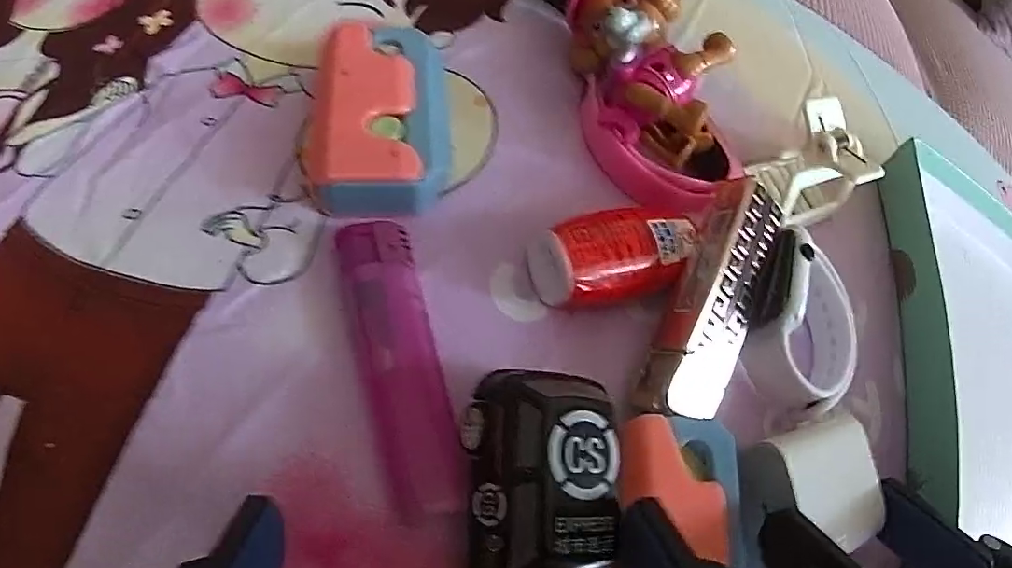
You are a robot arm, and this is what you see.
Operator: From where this photo was taken, how far away is the small black toy car at (535, 434)?
Robot: 118 mm.
Operator: What does the purple lighter at (400, 370) measure across?
Robot: 20 mm.
Operator: what's the real distance the small black toy car at (535, 434) to the purple lighter at (400, 370)
Robot: 40 mm.
